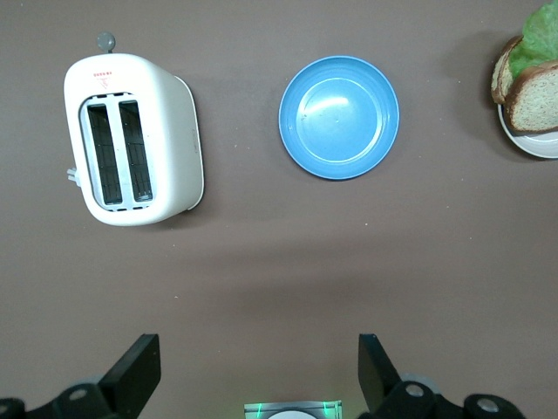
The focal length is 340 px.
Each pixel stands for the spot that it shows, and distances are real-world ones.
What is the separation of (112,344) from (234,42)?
608 millimetres

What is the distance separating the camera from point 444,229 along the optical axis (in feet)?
1.99

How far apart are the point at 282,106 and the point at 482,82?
1.115 ft

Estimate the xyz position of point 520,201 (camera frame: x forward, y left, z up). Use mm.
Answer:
(595, -423, 22)

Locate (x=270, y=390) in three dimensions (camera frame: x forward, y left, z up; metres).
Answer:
(0.670, 0.022, -0.353)

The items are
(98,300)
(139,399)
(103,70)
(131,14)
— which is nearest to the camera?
(139,399)

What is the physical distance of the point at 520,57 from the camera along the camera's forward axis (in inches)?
19.81

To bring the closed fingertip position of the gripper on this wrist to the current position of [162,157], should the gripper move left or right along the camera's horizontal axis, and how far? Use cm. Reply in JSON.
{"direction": "left", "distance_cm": 14.4}

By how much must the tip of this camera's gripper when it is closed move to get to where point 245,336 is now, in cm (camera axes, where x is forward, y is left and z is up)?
(48.6, 6.0, -17.5)

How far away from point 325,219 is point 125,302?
1.350 feet

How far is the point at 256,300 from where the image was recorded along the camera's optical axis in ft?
2.09

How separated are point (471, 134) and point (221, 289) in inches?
20.57

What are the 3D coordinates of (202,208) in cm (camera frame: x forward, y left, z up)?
(60.9, 14.2, 0.9)

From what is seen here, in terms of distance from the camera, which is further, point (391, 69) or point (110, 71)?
point (391, 69)

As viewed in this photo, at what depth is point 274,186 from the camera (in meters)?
0.60

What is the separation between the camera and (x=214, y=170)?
597 mm

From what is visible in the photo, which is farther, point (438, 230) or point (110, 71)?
point (438, 230)

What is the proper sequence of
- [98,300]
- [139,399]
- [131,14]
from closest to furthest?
[139,399] < [131,14] < [98,300]

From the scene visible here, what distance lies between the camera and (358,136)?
0.57 metres

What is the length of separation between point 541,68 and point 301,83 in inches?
13.80

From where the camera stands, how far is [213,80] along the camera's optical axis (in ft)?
1.88

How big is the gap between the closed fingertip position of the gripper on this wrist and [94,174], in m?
0.38

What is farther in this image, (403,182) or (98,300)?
(98,300)

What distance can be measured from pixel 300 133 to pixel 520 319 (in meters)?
0.54

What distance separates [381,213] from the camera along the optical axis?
60.4cm

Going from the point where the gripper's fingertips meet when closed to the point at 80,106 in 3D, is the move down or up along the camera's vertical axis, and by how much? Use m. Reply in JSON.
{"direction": "up", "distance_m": 0.199}

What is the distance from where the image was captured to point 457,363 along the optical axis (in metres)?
0.65
